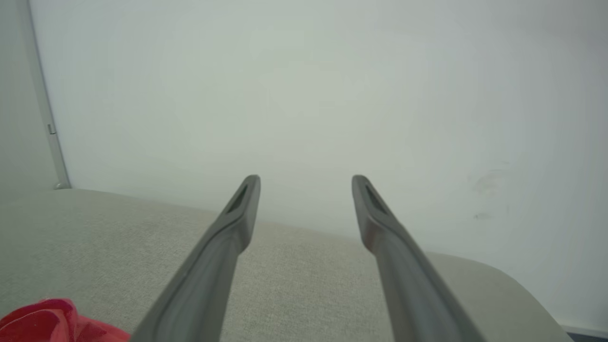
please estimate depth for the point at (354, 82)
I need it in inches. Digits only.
22.1
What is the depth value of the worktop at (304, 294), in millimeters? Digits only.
318
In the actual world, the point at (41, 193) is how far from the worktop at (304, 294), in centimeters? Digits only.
69.8
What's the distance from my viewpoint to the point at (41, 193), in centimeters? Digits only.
54.6
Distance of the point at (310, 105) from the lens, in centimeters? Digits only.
60.0
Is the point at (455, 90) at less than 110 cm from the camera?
yes
